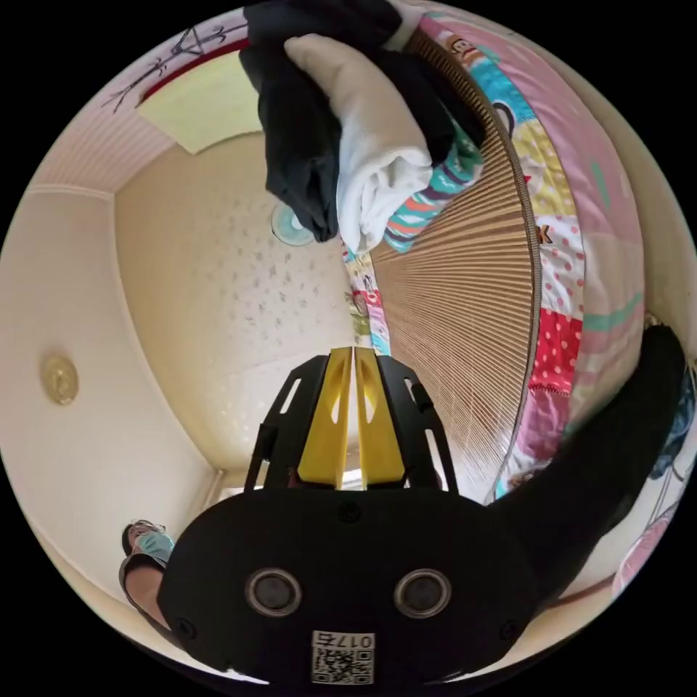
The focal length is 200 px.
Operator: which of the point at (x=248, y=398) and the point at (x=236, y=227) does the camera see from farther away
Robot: point at (x=248, y=398)
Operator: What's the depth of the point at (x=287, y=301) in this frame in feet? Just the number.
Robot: 4.8
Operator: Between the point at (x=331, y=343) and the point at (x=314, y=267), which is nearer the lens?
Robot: point at (x=314, y=267)
